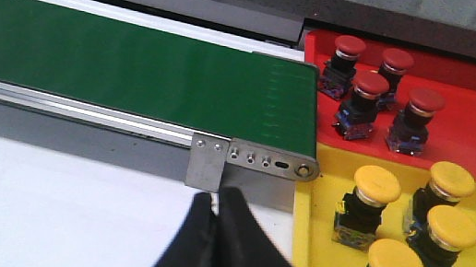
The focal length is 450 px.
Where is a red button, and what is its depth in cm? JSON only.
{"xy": [351, 45], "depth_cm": 54.6}
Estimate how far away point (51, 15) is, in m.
0.506
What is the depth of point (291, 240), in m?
0.408
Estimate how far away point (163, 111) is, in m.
0.410
